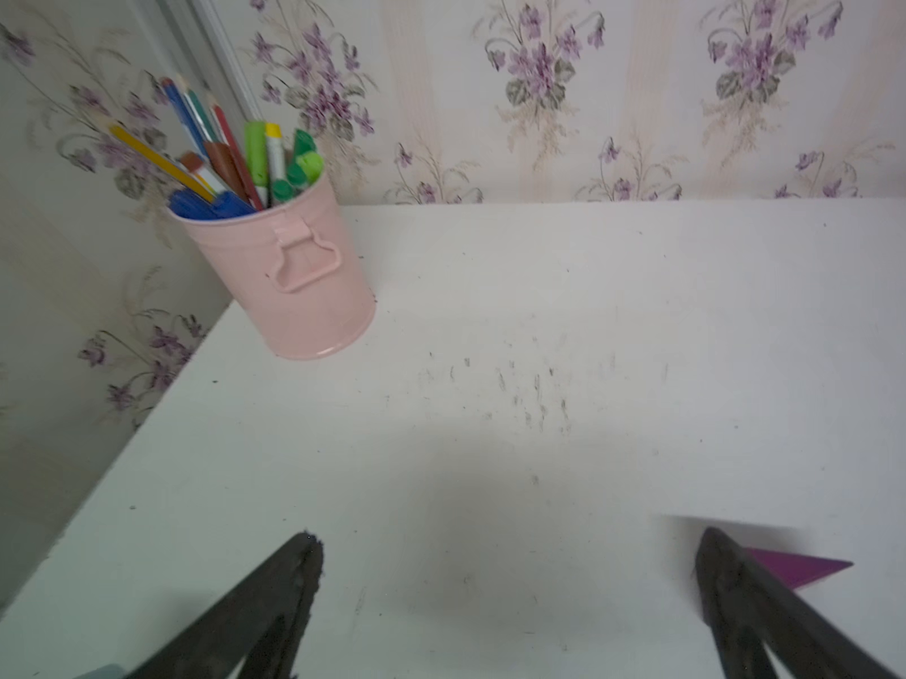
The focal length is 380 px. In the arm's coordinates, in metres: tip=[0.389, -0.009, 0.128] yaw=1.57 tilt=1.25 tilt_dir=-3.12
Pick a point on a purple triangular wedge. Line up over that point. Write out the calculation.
Purple triangular wedge: at (796, 569)
Where the gripper would land: (526, 637)
Error right in the image ≈ 0.122 m
Error up in the image ≈ 0.018 m
Image right, in the arm's axes = (cos(yaw), sin(yaw)) = (cos(1.57), sin(1.57)) = (0.001, 1.000)
Image up, in the arm's axes = (-sin(yaw), cos(yaw)) = (-1.000, 0.001)
Move = error right × image right + error up × image up = 0.122 × (0.001, 1.000) + 0.018 × (-1.000, 0.001) = (-0.018, 0.122) m
Target = tip + move = (0.389, -0.009) + (-0.018, 0.122) = (0.371, 0.113) m
Distance to move = √((-0.018)² + 0.122²) = 0.123 m
Lined up already (within 0.02 m)? 0.123 ≥ 0.02, so no
